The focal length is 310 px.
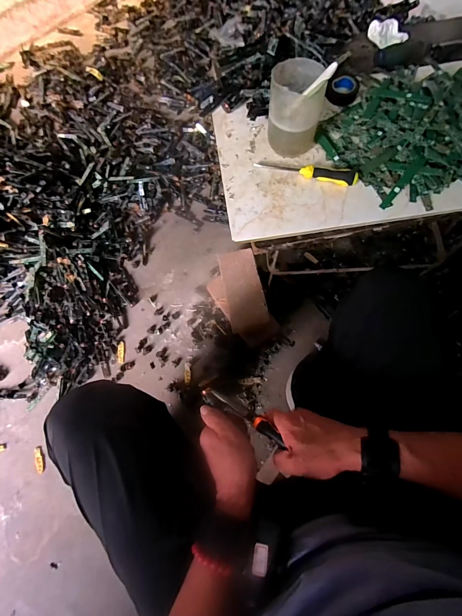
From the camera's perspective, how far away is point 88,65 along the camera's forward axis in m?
1.083

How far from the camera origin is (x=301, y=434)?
1.173ft

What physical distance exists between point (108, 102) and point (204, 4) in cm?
55.4

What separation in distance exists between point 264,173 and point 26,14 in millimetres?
1277

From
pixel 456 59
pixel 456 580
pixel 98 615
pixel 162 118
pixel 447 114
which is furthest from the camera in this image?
pixel 162 118

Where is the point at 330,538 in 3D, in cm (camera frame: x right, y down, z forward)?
(9.8, 22.7, 30.1)

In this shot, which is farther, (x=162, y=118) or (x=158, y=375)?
(x=162, y=118)

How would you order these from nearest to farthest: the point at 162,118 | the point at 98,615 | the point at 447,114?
the point at 447,114 → the point at 98,615 → the point at 162,118

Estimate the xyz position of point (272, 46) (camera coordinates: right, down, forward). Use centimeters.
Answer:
(6.9, -44.2, 51.7)

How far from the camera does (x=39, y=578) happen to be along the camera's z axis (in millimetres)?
680

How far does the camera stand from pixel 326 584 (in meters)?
0.269

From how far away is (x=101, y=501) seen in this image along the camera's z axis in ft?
1.093

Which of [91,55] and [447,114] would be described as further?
[91,55]

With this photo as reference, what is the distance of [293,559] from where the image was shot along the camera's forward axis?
0.297 metres

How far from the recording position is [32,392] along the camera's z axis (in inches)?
31.54

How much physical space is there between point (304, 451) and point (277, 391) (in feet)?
1.499

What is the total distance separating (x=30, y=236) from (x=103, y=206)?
0.220 m

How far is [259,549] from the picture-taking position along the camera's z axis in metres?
0.294

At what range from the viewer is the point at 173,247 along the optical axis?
932 mm

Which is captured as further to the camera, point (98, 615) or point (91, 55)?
point (91, 55)

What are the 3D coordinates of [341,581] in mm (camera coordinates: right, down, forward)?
(96, 238, 266)

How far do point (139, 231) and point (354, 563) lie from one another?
906 mm

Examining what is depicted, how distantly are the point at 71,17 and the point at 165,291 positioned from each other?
1.165 metres
